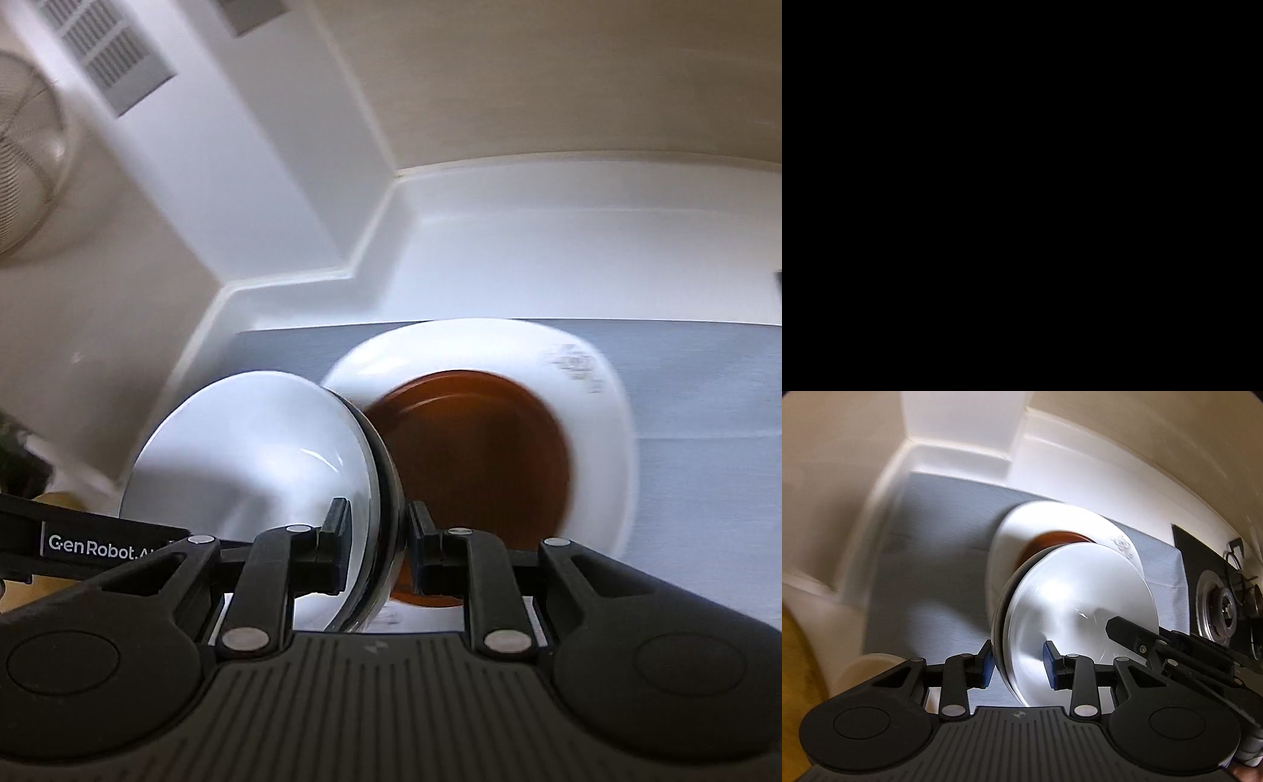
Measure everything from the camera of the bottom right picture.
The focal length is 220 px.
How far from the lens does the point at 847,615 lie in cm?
20.7

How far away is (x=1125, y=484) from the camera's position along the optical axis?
37.8 centimetres

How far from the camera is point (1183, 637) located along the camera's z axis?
13.9 centimetres

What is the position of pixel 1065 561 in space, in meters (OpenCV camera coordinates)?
(0.027, -0.019, 0.137)

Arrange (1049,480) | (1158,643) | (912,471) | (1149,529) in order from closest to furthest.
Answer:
(1158,643), (912,471), (1049,480), (1149,529)

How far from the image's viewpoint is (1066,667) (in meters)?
0.105

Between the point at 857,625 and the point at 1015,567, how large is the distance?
19.8 cm

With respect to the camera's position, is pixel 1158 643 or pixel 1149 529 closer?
pixel 1158 643

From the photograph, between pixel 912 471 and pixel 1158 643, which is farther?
pixel 912 471

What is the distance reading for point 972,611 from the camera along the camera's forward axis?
0.814ft

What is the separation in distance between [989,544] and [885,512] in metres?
0.142

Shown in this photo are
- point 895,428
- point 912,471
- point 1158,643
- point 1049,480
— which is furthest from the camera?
point 1049,480

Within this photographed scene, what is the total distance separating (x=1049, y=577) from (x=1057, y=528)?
0.157 meters

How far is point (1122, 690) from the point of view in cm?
7.5

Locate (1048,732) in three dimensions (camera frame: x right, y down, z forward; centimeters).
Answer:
(0.7, 3.7, 5.2)

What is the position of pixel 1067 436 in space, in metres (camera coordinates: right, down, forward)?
(0.084, -0.284, 0.335)

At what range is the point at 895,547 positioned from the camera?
23.4cm

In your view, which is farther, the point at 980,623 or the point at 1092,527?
the point at 1092,527

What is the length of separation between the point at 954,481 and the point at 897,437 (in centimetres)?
10.8

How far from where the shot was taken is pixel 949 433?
223 mm

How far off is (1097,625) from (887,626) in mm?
213

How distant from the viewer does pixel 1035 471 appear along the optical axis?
12.77 inches

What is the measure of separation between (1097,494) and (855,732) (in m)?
0.409
